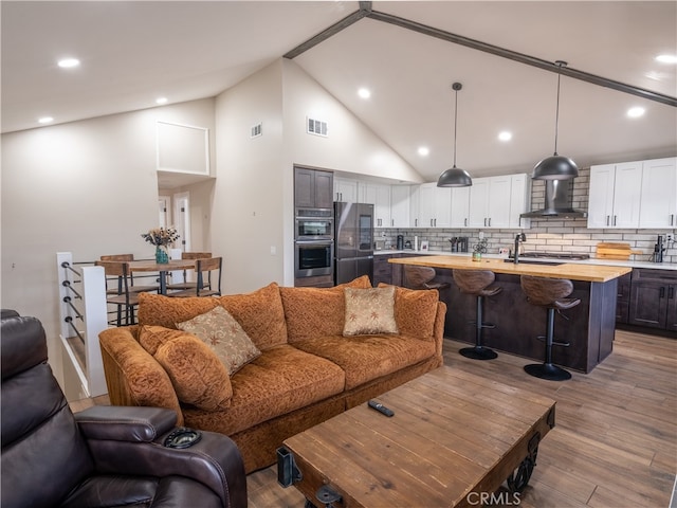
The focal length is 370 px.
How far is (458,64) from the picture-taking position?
15.1 ft

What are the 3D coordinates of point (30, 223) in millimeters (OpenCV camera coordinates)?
(-4435, -434, 5301)

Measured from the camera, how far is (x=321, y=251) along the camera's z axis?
5816 millimetres

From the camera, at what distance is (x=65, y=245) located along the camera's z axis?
5555 millimetres

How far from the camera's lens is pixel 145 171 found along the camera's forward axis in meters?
6.11

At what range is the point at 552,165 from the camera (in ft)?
11.4

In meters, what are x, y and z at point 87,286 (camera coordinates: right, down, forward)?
(-2.09, 0.27, 3.06)

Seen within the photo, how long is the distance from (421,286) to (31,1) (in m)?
4.06

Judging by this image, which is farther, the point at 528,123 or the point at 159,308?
the point at 528,123

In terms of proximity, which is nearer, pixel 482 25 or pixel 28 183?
pixel 482 25

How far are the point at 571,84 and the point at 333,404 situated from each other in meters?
4.53

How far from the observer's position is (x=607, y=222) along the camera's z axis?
5.34 meters

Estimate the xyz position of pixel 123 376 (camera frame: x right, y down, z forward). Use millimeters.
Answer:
(-1067, 606, 1827)

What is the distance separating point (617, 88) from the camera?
414cm

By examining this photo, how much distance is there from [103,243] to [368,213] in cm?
437

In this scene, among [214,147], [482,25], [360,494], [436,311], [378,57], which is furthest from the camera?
[214,147]

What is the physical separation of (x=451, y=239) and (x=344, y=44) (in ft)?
13.9

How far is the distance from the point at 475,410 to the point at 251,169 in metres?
5.01

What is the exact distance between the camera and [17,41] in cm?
264

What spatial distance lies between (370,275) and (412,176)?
88.7 inches

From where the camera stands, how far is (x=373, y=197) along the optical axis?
7496 millimetres

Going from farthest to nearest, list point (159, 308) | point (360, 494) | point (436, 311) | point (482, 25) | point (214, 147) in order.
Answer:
point (214, 147)
point (482, 25)
point (436, 311)
point (159, 308)
point (360, 494)

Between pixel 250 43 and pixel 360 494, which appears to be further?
pixel 250 43
